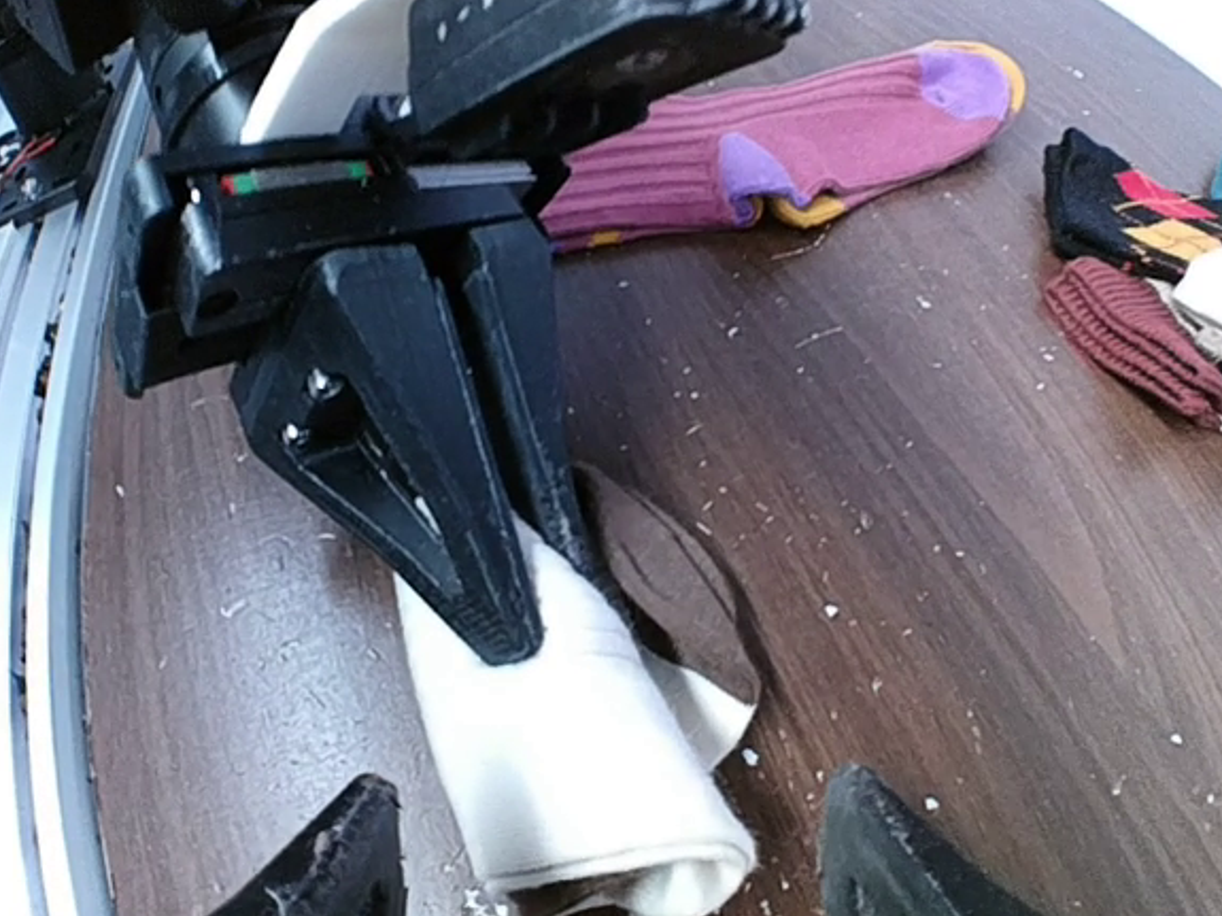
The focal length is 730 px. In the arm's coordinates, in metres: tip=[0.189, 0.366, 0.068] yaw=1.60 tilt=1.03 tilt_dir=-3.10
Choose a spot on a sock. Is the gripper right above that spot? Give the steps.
Sock: at (1112, 213)
Going straight down, the gripper lands at: (615, 824)
Error right in the image ~ 0.210 m
Error up in the image ~ 0.197 m
Image right, in the arm's axes = (cos(yaw), sin(yaw)) = (cos(1.60), sin(1.60)) = (-0.029, 1.000)
Image up, in the arm's axes = (-sin(yaw), cos(yaw)) = (-1.000, -0.029)
Move = error right * image right + error up * image up = 0.210 * (-0.029, 1.000) + 0.197 * (-1.000, -0.029) = (-0.203, 0.204) m
Goal = tip + move = (0.189, 0.366) + (-0.203, 0.204) = (-0.014, 0.570) m
Length of the move = sqrt((-0.203)**2 + 0.204**2) = 0.288 m
Lined up (within 0.02 m)? 0.288 >= 0.02, so no
